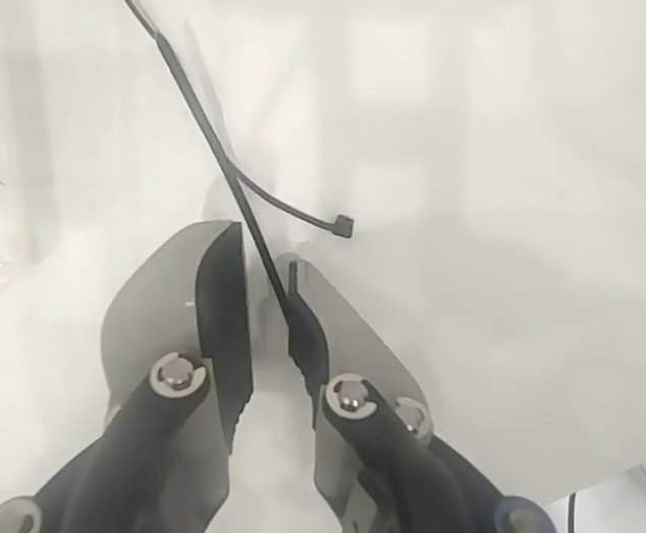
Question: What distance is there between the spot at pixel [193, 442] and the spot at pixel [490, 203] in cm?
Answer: 8.9 cm

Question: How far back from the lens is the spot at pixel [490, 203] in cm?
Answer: 12.0 cm

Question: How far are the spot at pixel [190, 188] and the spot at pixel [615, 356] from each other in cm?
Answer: 12.3 cm

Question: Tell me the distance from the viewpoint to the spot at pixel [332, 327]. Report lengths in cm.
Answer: 10.2 cm

